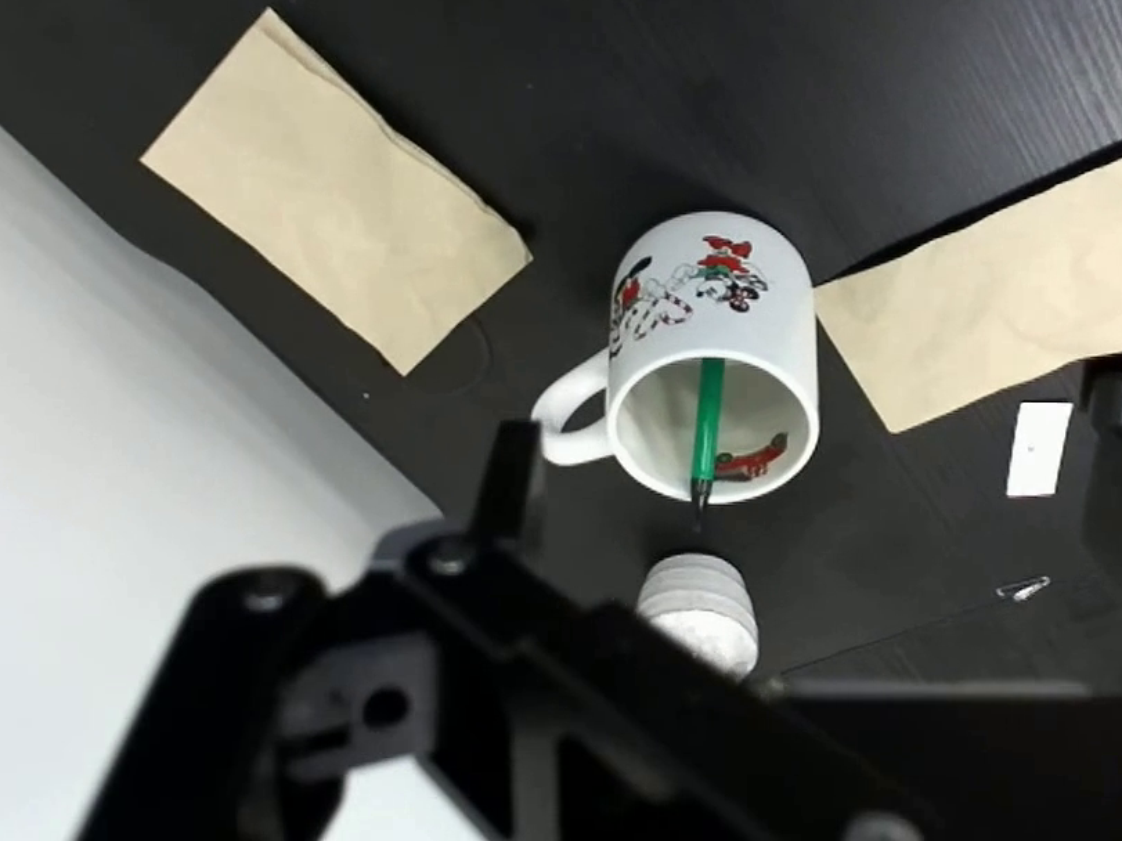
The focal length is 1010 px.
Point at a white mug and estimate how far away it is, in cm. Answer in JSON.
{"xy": [709, 299], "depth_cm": 43.0}
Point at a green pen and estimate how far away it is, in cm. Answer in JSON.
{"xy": [715, 400], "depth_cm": 48.1}
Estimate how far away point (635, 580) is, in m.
0.67
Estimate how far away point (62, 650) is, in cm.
49.5
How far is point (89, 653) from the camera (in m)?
0.51
